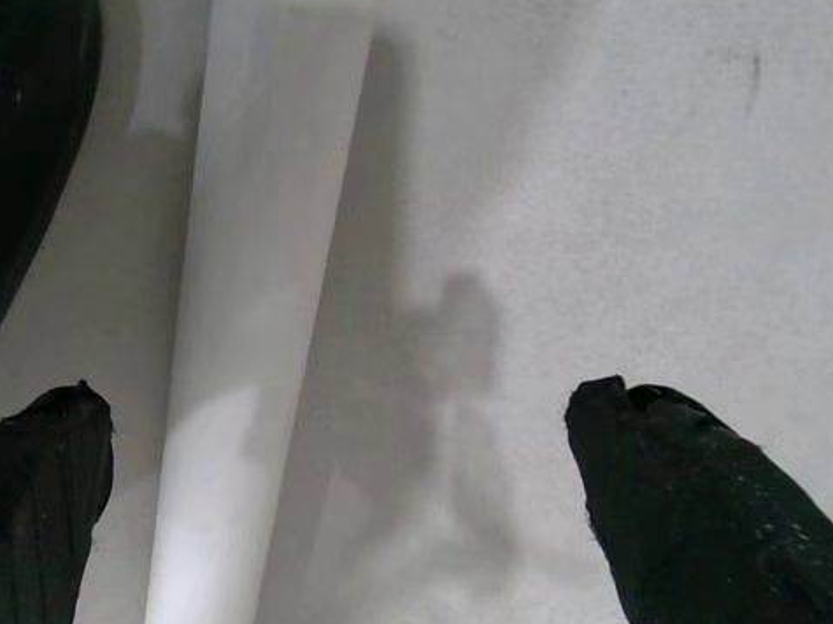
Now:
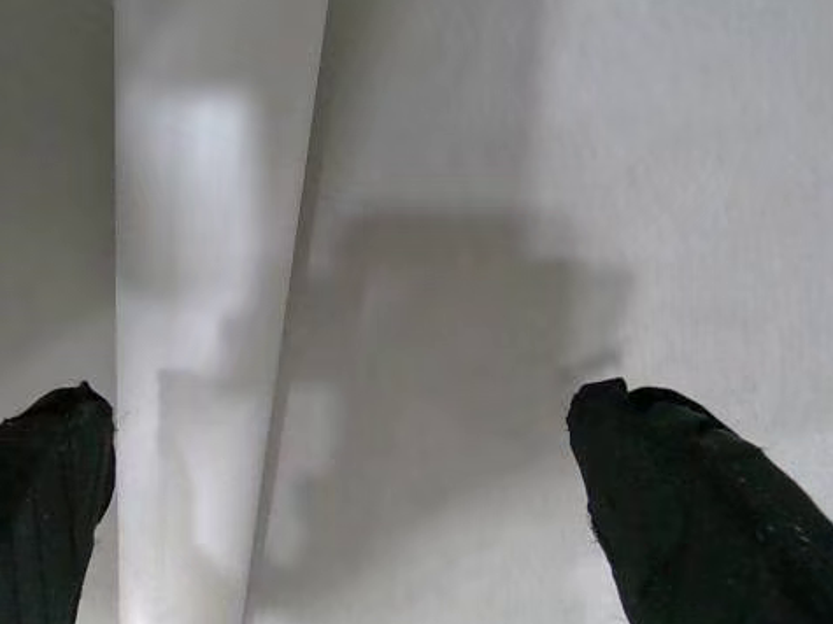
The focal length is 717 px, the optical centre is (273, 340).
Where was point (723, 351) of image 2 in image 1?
hidden
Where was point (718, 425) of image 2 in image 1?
on the gripper
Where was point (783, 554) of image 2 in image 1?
on the gripper
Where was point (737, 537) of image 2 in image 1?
on the gripper
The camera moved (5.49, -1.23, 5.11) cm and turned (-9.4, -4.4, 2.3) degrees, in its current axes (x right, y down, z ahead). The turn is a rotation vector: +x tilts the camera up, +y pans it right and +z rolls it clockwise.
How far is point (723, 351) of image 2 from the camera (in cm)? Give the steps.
Same point in image 1: hidden, so can't triangulate
Estimated depth ≈ 13.4 cm
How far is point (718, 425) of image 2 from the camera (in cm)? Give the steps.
Same point in image 1: it moves with the camera, so can't triangulate
Estimated depth ≈ 8.3 cm
